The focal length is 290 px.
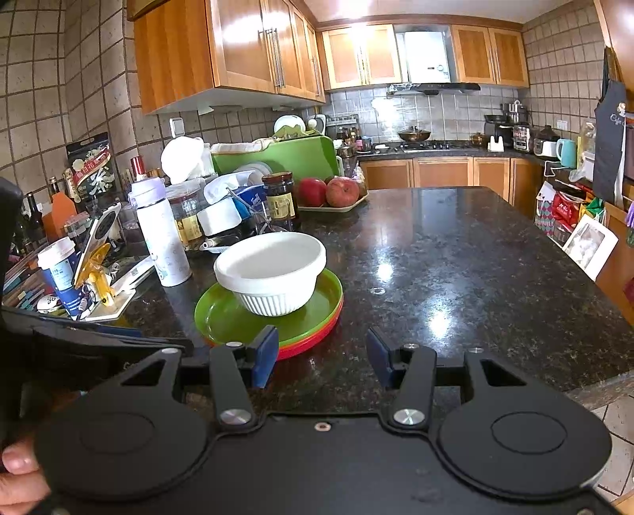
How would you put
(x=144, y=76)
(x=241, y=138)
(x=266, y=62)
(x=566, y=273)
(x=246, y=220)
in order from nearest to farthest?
(x=566, y=273), (x=246, y=220), (x=144, y=76), (x=266, y=62), (x=241, y=138)

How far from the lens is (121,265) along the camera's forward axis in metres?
0.58

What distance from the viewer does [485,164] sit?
2420 millimetres

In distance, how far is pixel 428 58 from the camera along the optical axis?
2.26 meters

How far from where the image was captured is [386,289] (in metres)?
0.40

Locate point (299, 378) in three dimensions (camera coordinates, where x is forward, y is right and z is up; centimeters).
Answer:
(27.6, -2.4, -11.6)

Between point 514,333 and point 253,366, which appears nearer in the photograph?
point 253,366

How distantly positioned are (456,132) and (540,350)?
3298 mm

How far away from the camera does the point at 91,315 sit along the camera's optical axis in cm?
41.7

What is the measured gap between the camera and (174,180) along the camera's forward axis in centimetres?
60.5

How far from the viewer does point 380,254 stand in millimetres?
493

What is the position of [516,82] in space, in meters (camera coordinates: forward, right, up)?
(2.129, 1.972, 1.834)

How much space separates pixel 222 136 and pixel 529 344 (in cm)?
164.9

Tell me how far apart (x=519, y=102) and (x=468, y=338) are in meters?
3.29

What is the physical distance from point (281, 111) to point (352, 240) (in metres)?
2.27

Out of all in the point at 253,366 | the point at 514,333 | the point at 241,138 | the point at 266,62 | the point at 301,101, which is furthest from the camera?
the point at 301,101

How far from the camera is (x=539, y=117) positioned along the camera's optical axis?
6.982ft

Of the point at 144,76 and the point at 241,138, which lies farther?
the point at 241,138

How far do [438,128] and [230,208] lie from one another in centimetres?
307.9

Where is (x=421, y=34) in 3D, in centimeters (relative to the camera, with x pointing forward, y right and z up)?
(215.2, 95.7, 224.4)

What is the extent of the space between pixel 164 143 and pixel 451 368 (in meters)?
1.27

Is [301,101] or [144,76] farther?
[301,101]

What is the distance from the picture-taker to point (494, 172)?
2425mm
